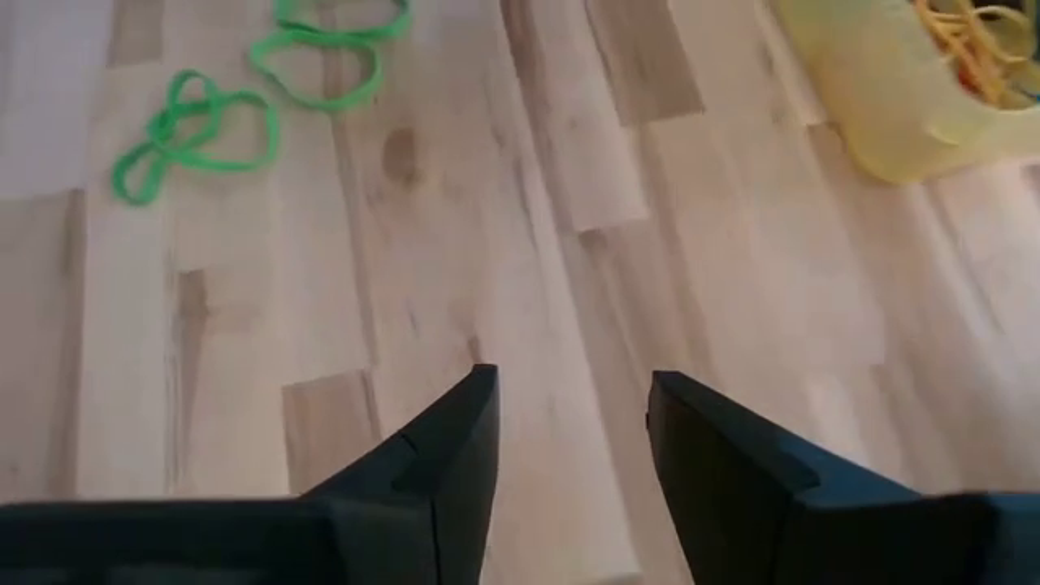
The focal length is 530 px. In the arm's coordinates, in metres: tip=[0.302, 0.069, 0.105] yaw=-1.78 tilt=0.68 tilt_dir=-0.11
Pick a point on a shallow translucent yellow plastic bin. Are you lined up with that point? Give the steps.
Shallow translucent yellow plastic bin: pixel (922, 130)
Spot straight below the gripper: (578, 428)
Offset right in the image ≈ 0.137 m
Offset up in the image ≈ 0.110 m
Image right, in the arm's axes = (cos(yaw), sin(yaw)) = (cos(-1.78), sin(-1.78)) = (-0.208, -0.978)
Image up, in the arm's axes = (-sin(yaw), cos(yaw)) = (0.978, -0.208)
Move = offset right · image right + offset up · image up = 0.137 · (-0.208, -0.978) + 0.110 · (0.978, -0.208) = (0.079, -0.157) m
New position = tip + move = (0.302, 0.069) + (0.079, -0.157) = (0.381, -0.088) m
Distance to move = √(0.079² + (-0.157)²) = 0.176 m
Lined up (within 0.02 m)? 0.176 ≥ 0.02, so no
